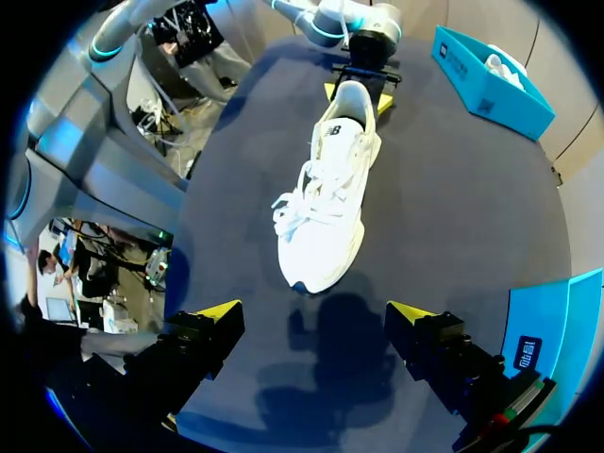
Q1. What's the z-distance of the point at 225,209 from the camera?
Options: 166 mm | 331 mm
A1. 331 mm

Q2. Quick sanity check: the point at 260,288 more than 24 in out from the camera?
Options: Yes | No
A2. No

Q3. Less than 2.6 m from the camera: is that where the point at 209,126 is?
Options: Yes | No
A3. Yes

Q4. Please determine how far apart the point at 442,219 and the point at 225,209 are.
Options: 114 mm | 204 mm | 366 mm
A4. 366 mm

